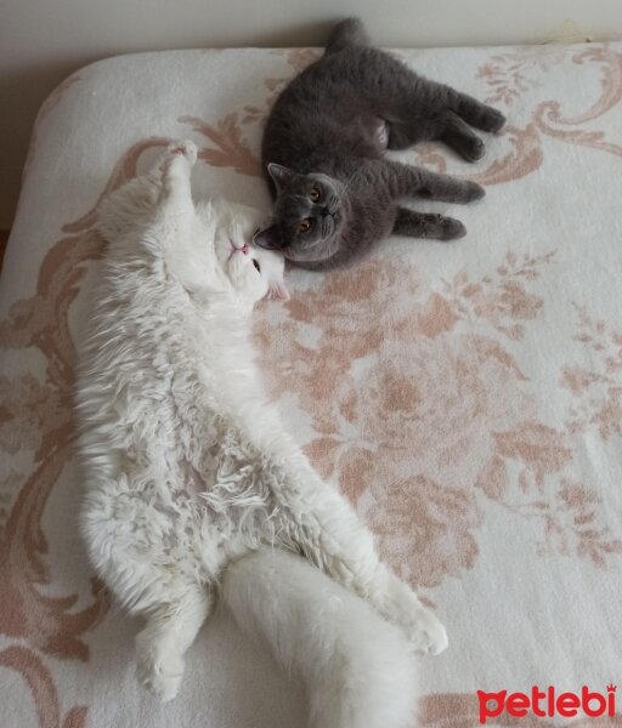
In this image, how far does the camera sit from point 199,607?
953 mm

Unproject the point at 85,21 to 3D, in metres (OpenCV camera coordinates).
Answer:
(-0.52, -0.79, 1.42)

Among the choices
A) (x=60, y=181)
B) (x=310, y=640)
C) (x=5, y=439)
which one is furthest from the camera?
(x=60, y=181)

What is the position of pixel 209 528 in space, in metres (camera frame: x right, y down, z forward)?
(-0.16, 0.26, 0.98)

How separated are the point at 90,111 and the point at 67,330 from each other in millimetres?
527

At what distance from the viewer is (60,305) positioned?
1171 mm

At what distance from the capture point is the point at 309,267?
1.25 metres

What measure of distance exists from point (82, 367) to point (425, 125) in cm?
88

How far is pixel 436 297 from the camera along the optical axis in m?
1.19

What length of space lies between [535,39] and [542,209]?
1.71ft

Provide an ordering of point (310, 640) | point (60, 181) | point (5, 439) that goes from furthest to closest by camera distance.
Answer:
point (60, 181) > point (5, 439) > point (310, 640)

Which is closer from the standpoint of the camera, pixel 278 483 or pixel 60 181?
pixel 278 483

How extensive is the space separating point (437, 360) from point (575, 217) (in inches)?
16.6

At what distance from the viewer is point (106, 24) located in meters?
1.43

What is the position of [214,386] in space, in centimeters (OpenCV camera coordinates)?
(-17, 4, 107)

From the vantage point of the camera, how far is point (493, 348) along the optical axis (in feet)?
3.71

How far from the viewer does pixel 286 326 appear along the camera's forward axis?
1178 mm

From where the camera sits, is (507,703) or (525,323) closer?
(507,703)

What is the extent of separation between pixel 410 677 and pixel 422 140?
3.49 ft

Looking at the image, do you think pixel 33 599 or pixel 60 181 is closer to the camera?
pixel 33 599

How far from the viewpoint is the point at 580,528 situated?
0.97 m

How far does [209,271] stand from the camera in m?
1.22

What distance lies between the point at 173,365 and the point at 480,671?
678 millimetres
